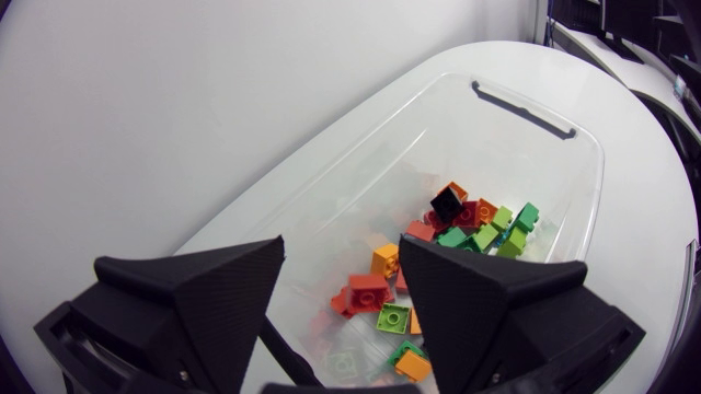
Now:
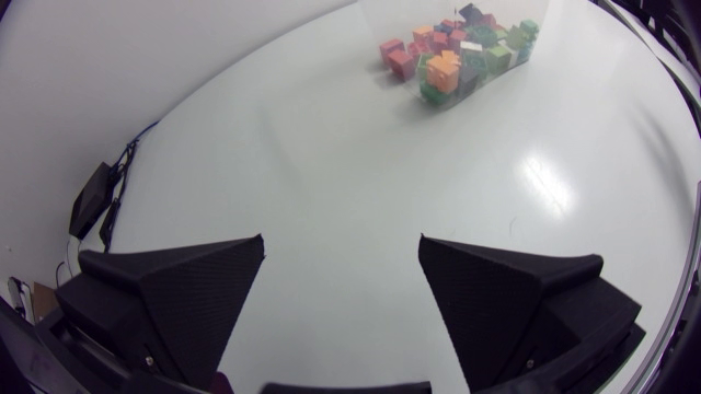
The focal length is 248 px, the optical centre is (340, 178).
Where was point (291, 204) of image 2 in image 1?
out of view
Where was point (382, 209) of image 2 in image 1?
out of view
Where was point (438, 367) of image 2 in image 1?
out of view
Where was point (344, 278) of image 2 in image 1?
out of view
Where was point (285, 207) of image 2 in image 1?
out of view
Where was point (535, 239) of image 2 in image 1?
out of view
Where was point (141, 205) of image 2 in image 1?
out of view
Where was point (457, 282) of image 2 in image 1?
on the gripper
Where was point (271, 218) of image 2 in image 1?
out of view
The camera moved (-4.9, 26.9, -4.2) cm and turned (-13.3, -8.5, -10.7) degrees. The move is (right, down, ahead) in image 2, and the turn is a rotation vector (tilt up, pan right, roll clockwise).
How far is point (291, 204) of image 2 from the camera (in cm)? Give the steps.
Match in image 1: out of view, so can't triangulate
Depth ≈ 27.5 cm
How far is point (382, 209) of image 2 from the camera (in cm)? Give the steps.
Match in image 1: out of view, so can't triangulate
Depth ≈ 24.4 cm
